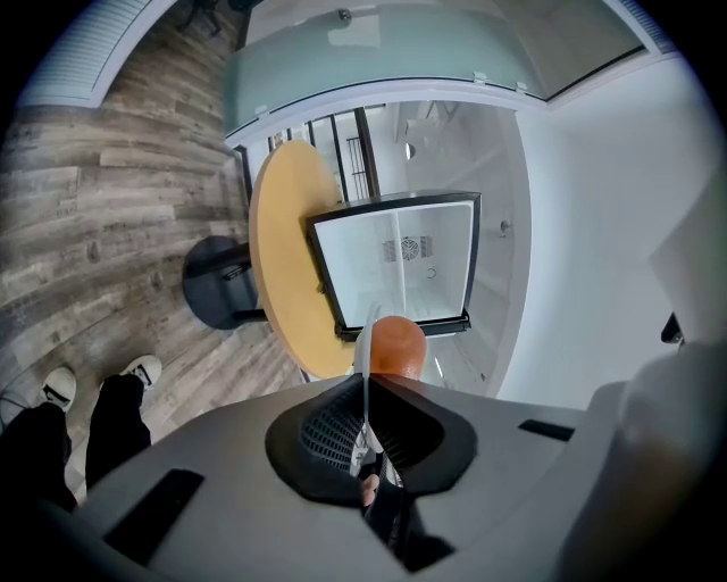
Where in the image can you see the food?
(397,346)

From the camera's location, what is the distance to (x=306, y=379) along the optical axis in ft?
5.124

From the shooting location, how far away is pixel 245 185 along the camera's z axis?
0.975 meters

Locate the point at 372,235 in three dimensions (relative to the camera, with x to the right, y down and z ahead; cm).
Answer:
(2.5, -21.6, 65.1)

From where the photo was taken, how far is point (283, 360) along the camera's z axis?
1305 mm

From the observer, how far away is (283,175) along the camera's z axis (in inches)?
13.75

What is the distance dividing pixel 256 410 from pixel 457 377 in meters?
4.267

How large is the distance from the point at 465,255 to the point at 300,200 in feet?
1.646

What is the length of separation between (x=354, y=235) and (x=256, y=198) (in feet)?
1.358

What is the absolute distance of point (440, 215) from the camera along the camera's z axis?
1.901 feet

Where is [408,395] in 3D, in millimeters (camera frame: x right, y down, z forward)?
(22, 52, 77)

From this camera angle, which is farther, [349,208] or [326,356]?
[326,356]

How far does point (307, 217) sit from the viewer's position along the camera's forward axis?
1.383 feet

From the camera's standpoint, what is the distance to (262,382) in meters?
1.033

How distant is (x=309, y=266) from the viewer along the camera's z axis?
473mm

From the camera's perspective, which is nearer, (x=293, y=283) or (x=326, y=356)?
(x=293, y=283)

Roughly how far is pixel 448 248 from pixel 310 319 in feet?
1.760

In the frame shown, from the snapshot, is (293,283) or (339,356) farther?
(339,356)
